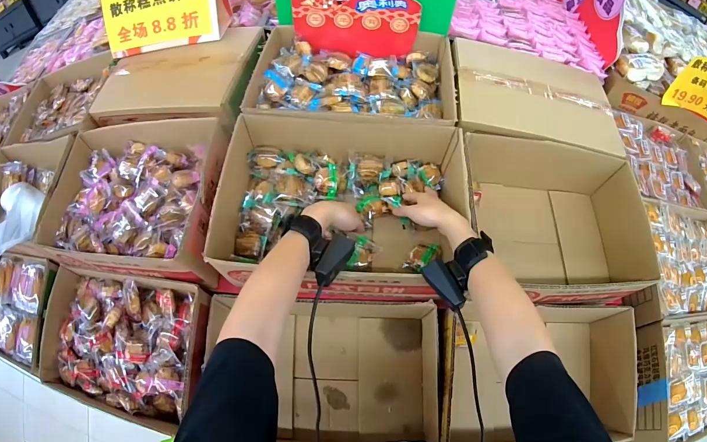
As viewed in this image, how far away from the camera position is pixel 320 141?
66.6cm

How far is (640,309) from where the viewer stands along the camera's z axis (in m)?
0.59

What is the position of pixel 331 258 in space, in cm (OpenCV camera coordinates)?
(-2.9, 4.8, 45.8)

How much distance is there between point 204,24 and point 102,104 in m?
0.30

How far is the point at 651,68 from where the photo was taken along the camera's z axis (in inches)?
24.04

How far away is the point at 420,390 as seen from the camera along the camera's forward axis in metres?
0.62

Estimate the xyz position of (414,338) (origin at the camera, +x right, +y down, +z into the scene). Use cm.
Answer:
(11.9, 22.9, 66.9)

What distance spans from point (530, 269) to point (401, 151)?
348 mm

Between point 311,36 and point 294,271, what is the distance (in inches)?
22.62

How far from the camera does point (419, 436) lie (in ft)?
1.93

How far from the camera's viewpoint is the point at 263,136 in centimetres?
65.4

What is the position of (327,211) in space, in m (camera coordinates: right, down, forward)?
(-0.037, -0.014, 0.505)

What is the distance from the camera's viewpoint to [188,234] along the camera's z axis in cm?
50.8

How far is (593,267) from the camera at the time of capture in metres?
0.64

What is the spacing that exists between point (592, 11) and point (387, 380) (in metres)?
1.09

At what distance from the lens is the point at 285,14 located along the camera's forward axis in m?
0.68
